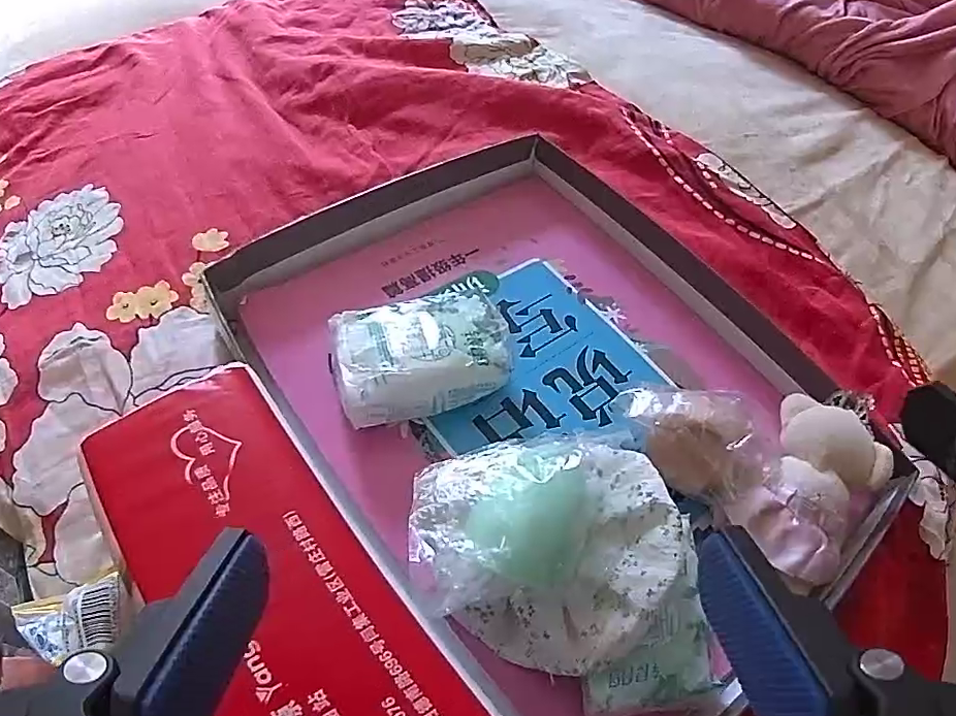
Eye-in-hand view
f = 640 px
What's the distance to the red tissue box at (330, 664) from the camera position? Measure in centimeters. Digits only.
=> 15.2
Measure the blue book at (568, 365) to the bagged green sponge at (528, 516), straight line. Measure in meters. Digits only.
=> 0.127
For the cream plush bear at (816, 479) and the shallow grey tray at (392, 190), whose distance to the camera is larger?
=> shallow grey tray
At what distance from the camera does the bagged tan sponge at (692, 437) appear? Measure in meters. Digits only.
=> 0.254
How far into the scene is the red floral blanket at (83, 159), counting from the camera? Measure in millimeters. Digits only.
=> 398
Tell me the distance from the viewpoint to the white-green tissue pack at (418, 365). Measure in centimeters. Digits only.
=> 27.3
